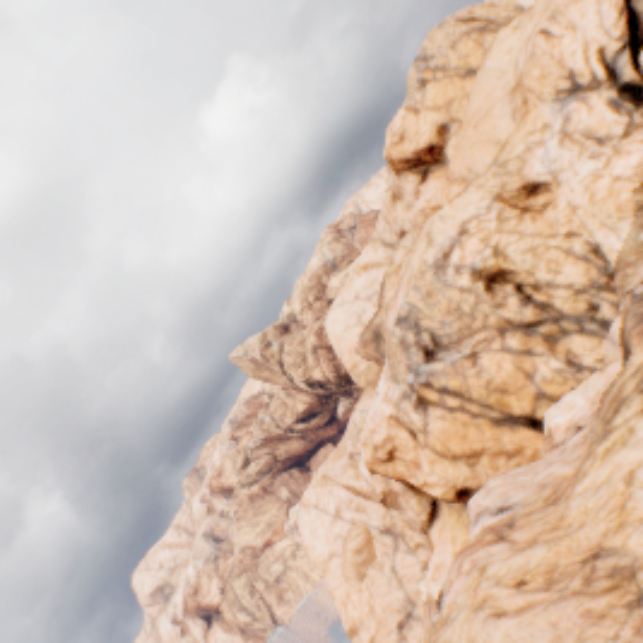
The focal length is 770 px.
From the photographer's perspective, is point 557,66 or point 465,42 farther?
point 465,42

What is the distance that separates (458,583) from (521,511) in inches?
179

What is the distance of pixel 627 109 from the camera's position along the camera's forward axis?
160 feet

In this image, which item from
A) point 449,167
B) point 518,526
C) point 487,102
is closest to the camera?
point 518,526

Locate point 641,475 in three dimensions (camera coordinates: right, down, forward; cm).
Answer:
(1099, 541, 2738)

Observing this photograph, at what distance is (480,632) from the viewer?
26380 millimetres

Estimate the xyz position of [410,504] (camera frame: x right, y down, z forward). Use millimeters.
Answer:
(6788, 14120, 58847)

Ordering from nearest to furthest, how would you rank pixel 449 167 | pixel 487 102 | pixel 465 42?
pixel 487 102 < pixel 449 167 < pixel 465 42

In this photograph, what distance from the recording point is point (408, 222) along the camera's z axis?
2850 inches

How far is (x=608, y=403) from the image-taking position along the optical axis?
103 feet

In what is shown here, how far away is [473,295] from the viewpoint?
4886cm

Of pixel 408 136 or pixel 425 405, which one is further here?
pixel 408 136

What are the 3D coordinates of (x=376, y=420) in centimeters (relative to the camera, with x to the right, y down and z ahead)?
(399, 730, 5596)

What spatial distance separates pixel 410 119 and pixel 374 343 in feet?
68.0

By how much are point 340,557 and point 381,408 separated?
1093 inches

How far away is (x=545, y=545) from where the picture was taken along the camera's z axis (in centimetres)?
2845

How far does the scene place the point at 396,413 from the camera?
54047mm

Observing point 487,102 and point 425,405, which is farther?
point 487,102

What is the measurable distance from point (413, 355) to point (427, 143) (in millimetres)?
25314

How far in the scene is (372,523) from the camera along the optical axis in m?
73.6

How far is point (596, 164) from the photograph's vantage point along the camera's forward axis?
159 feet

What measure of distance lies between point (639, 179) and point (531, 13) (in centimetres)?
1595

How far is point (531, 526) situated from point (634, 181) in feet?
81.4
